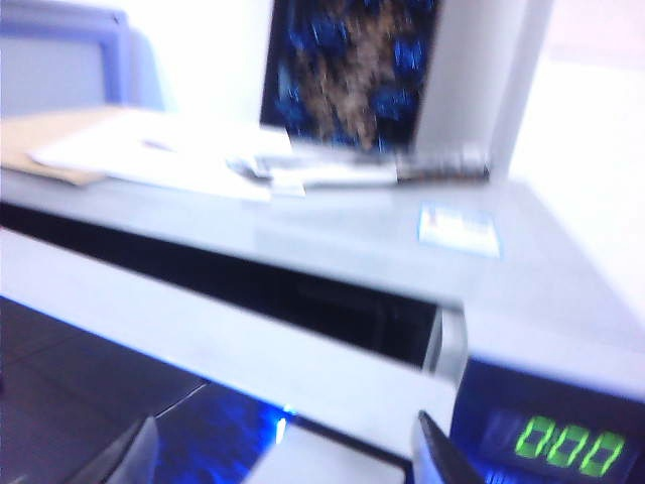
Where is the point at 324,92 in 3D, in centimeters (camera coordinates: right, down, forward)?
(-0.6, -19.8, 61.3)

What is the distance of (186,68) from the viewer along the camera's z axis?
2.522ft

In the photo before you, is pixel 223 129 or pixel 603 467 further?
pixel 223 129

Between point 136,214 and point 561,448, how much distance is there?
0.654ft

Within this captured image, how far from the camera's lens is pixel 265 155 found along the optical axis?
0.345m

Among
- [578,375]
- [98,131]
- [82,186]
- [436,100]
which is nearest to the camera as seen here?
[578,375]

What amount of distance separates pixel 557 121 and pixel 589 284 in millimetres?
356

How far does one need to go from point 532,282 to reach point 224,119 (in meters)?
0.674

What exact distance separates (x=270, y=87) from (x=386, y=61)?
158 mm

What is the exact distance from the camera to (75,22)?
63.1 cm

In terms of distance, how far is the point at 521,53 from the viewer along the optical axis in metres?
0.599

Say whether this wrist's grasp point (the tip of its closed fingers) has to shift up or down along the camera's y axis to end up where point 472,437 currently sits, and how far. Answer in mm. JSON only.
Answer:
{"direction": "down", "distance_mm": 33}

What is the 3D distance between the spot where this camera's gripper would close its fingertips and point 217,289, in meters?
0.123

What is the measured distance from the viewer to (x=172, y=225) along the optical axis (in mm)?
210

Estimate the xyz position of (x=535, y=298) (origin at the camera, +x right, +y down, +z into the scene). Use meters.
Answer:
(0.088, 0.025, 0.195)

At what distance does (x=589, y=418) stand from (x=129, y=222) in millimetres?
198

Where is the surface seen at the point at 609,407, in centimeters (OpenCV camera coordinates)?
(9.5, 5.6, 15.5)

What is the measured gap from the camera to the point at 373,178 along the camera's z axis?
12.56 inches

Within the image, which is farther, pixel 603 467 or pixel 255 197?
pixel 255 197

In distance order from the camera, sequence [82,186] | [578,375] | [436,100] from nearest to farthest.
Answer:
[578,375], [82,186], [436,100]

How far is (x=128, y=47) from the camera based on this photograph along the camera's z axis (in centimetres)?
75.6

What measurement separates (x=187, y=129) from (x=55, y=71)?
0.361m

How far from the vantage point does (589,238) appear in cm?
54.9

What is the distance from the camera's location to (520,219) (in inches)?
11.81

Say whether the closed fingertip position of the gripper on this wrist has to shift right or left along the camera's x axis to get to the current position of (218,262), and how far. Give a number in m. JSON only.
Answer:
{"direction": "left", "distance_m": 0.040}

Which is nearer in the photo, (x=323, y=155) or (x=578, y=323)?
(x=578, y=323)

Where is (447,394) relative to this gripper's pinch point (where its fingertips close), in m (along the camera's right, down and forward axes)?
(0.045, 0.009, 0.042)
